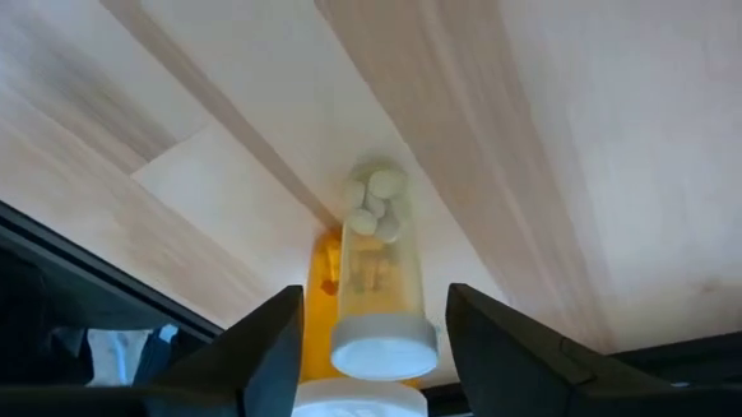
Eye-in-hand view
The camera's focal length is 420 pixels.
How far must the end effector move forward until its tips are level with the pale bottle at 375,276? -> Roughly 0.007 m ahead of the tips.
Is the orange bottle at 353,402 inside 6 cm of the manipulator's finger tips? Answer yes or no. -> Yes.
